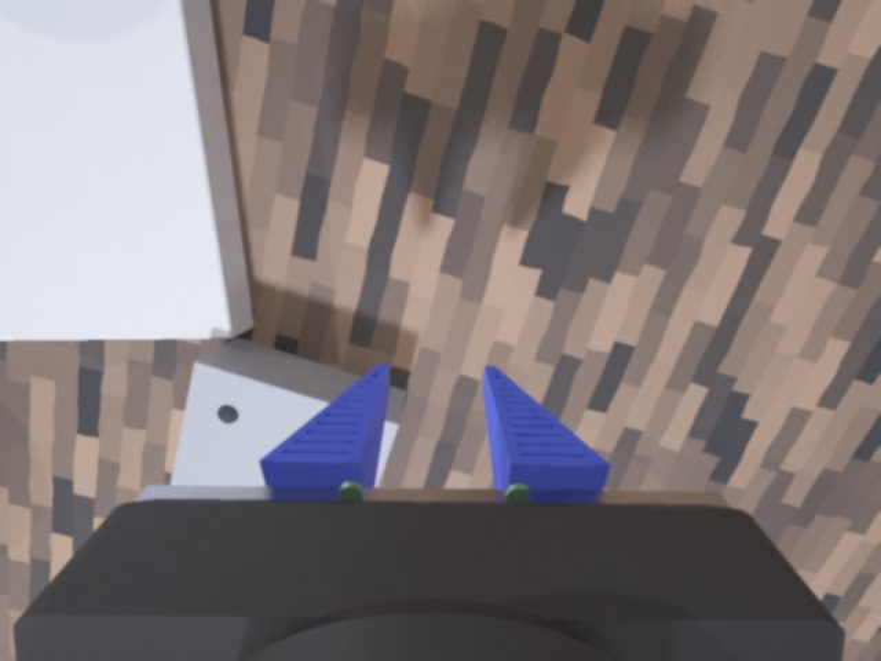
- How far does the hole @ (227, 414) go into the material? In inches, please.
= 0.3
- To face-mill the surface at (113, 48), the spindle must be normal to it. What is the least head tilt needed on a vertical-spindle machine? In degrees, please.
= 0
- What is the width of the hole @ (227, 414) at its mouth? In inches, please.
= 0.4
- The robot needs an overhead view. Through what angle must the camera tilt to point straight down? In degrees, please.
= 15
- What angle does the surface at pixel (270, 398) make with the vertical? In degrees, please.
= 90
